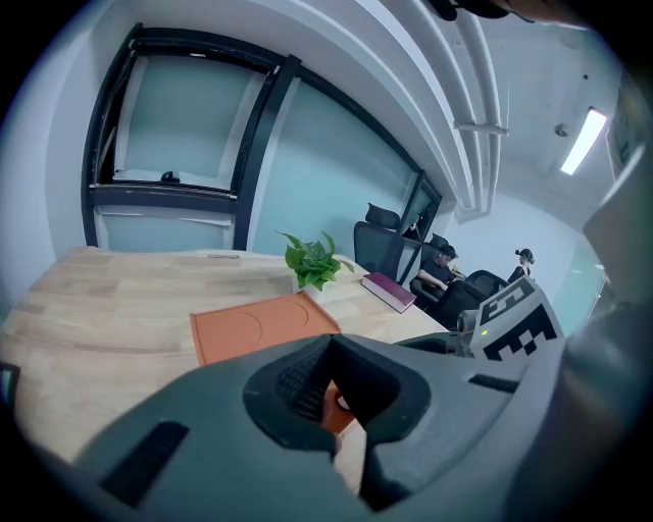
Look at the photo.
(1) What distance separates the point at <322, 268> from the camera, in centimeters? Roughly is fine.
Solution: 39 centimeters.
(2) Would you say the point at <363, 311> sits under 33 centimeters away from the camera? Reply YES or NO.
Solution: NO.
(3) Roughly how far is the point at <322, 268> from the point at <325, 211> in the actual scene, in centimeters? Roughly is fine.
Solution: 88 centimeters.
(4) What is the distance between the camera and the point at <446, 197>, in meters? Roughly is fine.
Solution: 1.97 meters.
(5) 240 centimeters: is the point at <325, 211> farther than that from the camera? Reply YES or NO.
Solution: NO.
